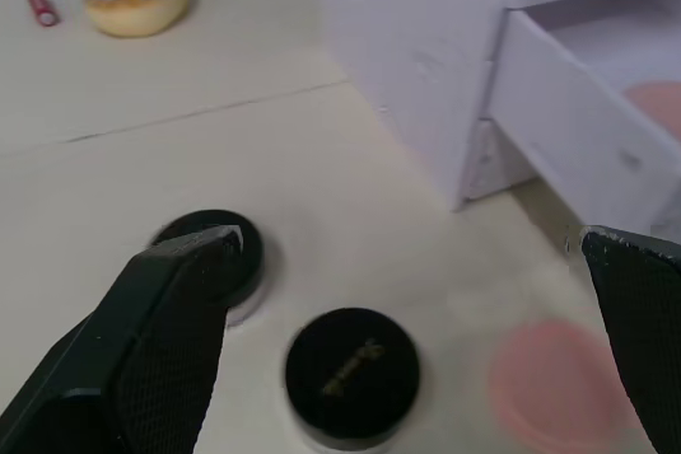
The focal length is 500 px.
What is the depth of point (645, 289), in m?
0.08
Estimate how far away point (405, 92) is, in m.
0.28
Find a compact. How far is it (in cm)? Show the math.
Pixel: (353, 370)
Endpoints: (309, 442), (387, 318)
Apparent size = sqrt((387 - 309)**2 + (442 - 318)**2) = 146 px
True size ~ 5.5 cm
Distance from the camera = focal length * true size / apparent size = 500 * 5.5 / 146 = 18.8 cm
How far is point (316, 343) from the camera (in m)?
0.20
